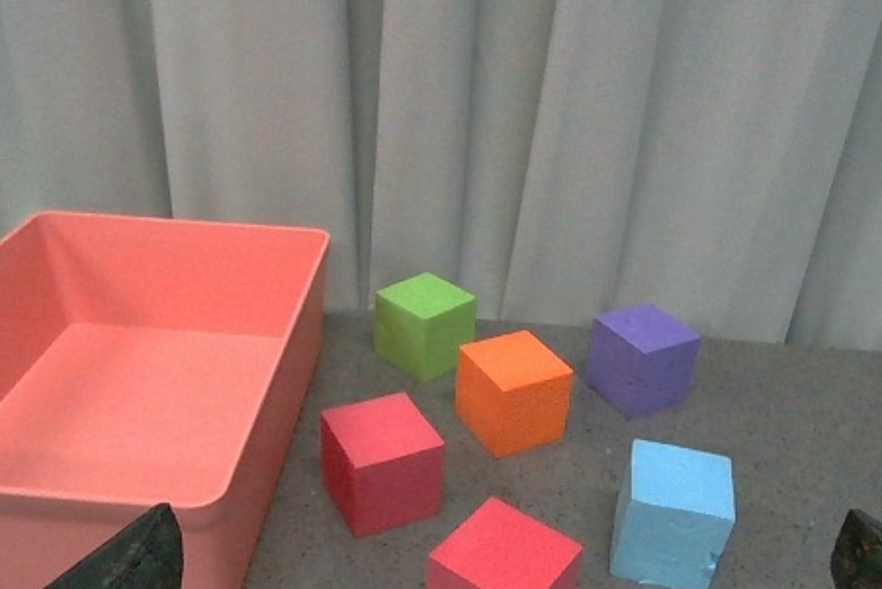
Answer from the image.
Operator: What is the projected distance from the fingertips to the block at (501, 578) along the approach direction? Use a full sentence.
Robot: Measured along the approach axis, the fingertips are short of the block at (501, 578) by 0.215 metres.
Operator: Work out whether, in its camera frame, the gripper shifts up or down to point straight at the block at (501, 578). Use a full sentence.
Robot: From the wrist cam's viewpoint, getting the tool on the block at (501, 578) means going down.
